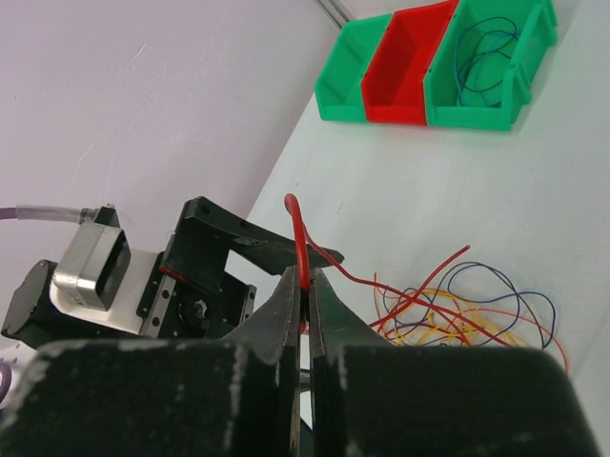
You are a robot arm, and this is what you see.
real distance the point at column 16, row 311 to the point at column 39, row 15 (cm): 51.6
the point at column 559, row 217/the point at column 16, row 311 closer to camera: point at column 16, row 311
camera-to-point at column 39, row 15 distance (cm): 55.5
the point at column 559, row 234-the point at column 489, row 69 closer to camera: point at column 559, row 234
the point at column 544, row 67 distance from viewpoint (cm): 49.0
